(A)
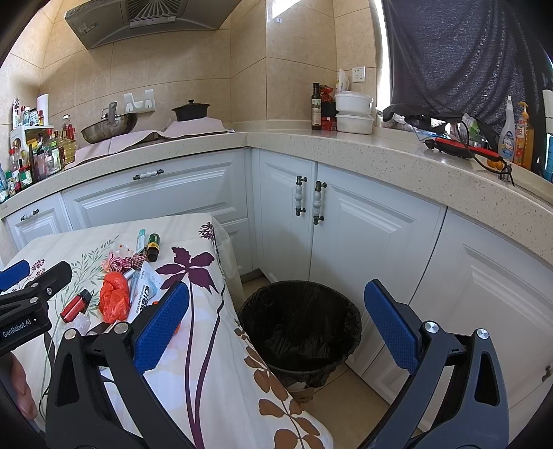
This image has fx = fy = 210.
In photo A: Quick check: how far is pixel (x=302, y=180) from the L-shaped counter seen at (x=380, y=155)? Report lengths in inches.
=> approx. 10.7 inches
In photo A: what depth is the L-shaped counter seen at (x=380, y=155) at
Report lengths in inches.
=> approx. 13.0 inches
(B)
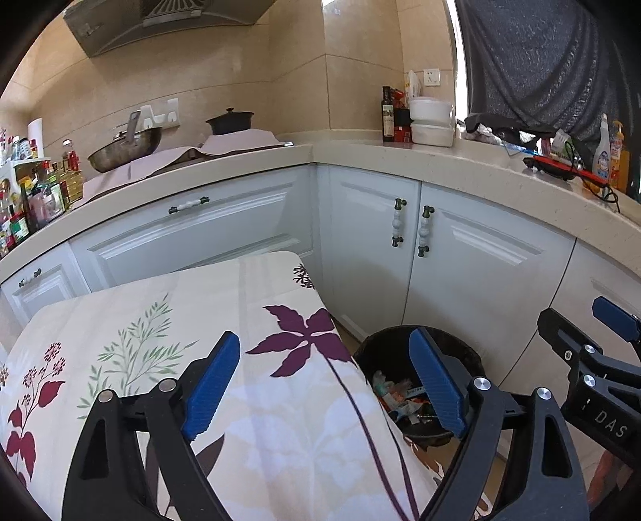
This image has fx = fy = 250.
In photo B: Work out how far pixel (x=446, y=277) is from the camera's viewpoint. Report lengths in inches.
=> approx. 19.7 inches
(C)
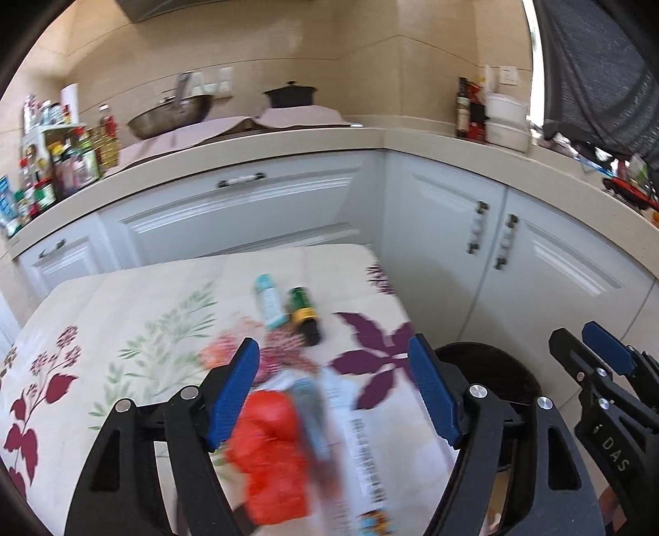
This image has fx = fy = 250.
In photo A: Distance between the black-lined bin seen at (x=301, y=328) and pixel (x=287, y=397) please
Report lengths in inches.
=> approx. 14.1 inches
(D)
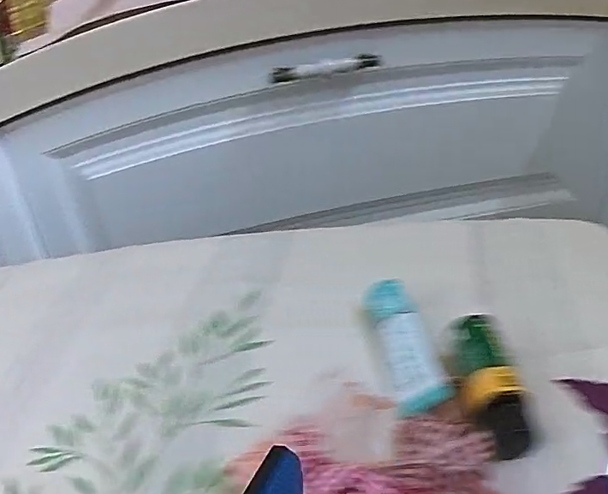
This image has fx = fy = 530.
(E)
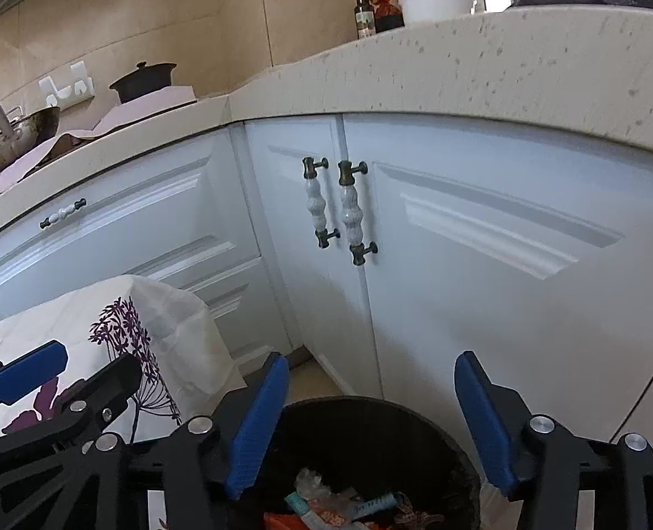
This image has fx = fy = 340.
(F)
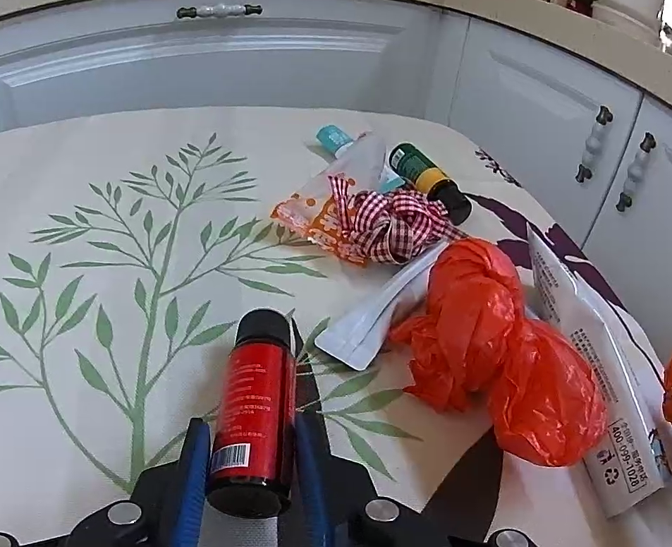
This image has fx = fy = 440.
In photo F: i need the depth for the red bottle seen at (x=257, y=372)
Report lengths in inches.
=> approx. 4.9 inches
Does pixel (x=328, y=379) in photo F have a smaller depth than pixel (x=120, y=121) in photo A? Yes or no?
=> yes
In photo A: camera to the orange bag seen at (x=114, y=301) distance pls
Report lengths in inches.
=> approx. 7.7 inches
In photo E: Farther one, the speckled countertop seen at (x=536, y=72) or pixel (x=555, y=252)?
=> pixel (x=555, y=252)
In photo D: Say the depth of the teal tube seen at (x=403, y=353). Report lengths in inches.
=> approx. 9.4 inches
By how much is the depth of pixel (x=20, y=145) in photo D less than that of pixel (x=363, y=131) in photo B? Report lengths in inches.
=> 11.8 inches
